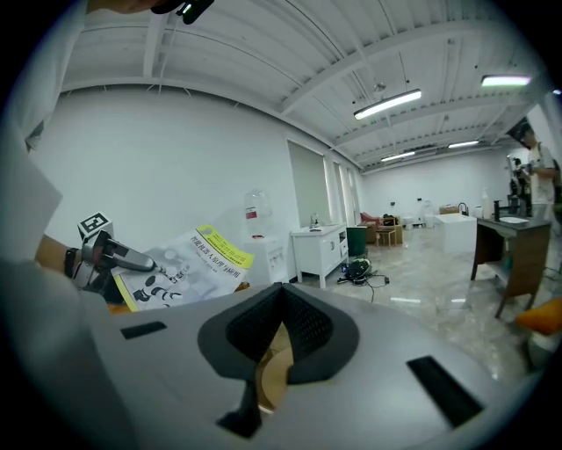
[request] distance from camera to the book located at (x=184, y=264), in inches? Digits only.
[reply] 9.4
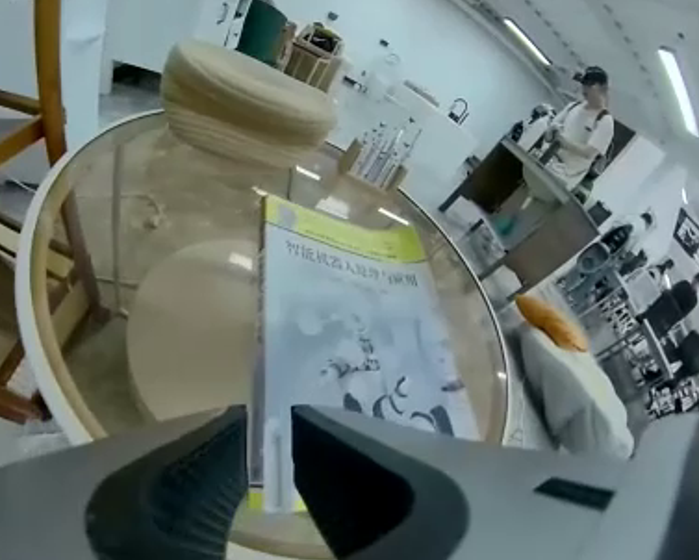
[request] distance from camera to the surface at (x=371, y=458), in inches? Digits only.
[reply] 2.8
